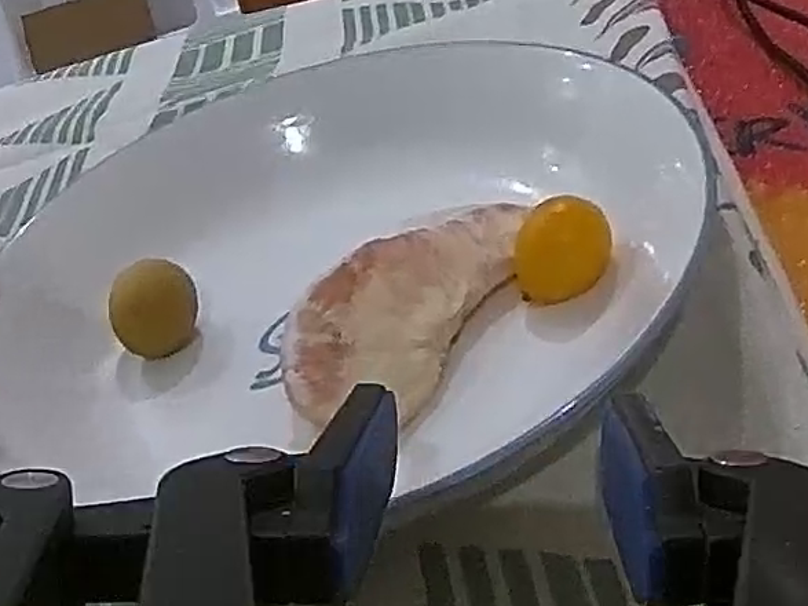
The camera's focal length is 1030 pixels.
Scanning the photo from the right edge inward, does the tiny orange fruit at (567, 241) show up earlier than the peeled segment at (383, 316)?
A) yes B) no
A) yes
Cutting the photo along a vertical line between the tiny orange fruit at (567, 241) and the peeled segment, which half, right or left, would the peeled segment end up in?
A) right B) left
B) left
